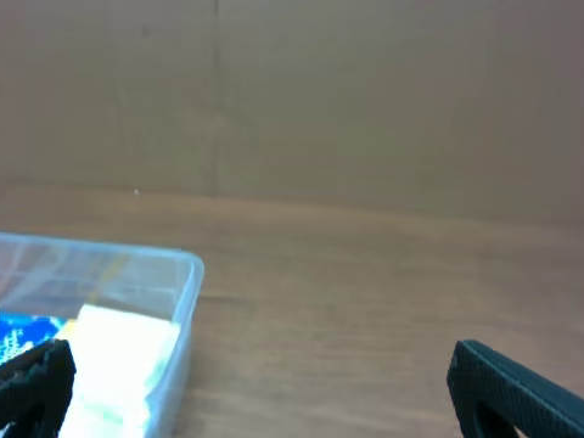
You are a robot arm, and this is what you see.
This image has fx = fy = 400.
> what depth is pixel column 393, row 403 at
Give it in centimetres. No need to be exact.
31 cm
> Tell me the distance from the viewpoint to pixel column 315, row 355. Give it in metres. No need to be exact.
0.34 m
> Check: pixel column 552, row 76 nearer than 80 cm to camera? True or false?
True
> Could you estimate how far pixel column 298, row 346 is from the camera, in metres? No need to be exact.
0.35 m
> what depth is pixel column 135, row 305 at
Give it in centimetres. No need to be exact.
31 cm
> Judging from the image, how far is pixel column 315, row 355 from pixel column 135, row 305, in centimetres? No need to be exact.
16 cm
